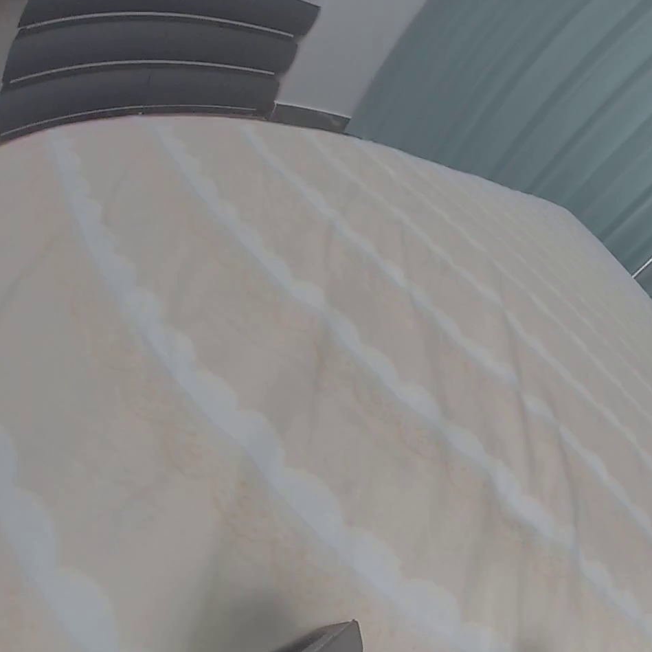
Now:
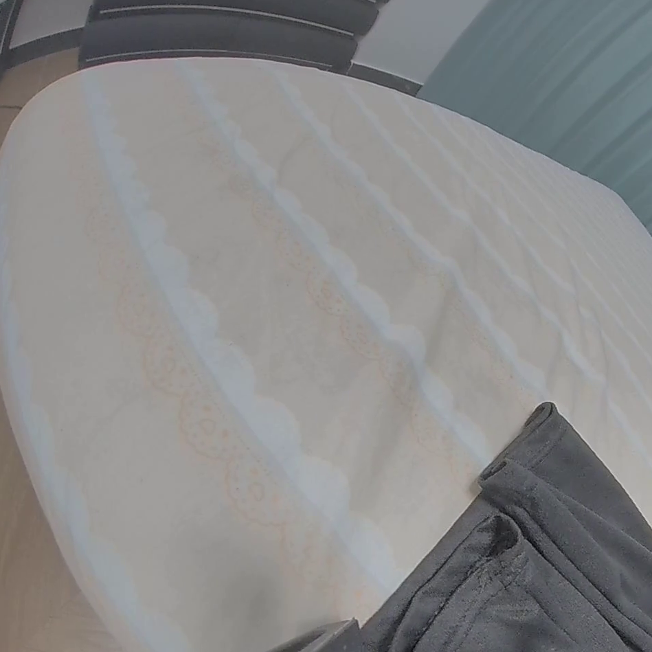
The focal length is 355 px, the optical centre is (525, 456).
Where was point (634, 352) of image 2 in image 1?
[611, 435]
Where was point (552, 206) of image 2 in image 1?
[480, 240]
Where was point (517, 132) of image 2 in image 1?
[455, 157]
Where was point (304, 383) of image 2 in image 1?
out of view
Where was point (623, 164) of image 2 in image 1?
[569, 177]
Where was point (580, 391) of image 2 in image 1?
[531, 579]
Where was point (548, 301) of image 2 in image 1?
[467, 413]
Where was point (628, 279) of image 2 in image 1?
[590, 318]
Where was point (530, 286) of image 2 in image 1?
[433, 395]
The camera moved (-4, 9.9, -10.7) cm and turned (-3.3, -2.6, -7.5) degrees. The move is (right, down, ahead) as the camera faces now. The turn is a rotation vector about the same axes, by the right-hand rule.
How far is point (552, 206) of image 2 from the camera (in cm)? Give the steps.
Same point in image 1: (480, 240)
Lens distortion: too large to triangulate
Depth ≈ 45.0 cm
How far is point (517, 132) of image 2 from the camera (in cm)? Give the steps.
Same point in image 1: (455, 157)
Lens distortion: too large to triangulate
Depth ≈ 130.3 cm
